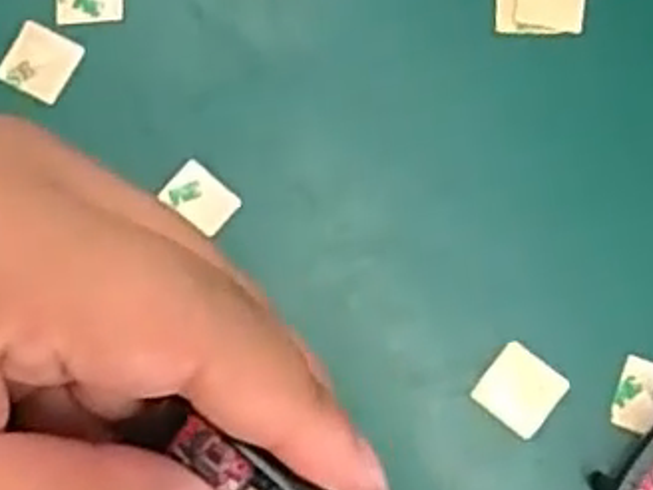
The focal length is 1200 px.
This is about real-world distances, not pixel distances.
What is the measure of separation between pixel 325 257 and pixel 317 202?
0.041ft

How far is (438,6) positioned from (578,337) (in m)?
0.08

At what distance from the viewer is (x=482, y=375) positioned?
0.840ft

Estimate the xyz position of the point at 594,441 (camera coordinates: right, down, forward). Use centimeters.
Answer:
(5.7, 4.1, 25.3)

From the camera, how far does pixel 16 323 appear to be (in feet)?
0.59

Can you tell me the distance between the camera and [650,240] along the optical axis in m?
0.26

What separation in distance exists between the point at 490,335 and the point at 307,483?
0.218 ft

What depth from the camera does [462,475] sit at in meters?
0.25

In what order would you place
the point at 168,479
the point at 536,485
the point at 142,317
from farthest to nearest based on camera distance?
the point at 536,485 > the point at 168,479 > the point at 142,317

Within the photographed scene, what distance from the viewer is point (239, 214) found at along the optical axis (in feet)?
0.87

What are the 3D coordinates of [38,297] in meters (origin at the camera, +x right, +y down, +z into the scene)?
(-0.042, 0.008, 0.180)

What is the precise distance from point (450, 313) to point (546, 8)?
0.241 ft

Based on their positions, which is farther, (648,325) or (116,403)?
(648,325)

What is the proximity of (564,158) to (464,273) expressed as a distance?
3.5cm

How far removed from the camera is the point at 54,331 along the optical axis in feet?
0.60

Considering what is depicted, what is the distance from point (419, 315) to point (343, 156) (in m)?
0.04

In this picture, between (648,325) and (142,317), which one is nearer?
(142,317)

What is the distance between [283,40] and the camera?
275 mm

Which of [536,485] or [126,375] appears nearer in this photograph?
[126,375]

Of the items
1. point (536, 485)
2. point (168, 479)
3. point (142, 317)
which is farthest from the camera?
point (536, 485)

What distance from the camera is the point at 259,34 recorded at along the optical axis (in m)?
0.28

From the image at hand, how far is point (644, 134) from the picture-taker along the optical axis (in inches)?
10.45

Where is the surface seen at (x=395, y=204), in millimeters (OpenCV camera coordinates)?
(15, -9, 264)
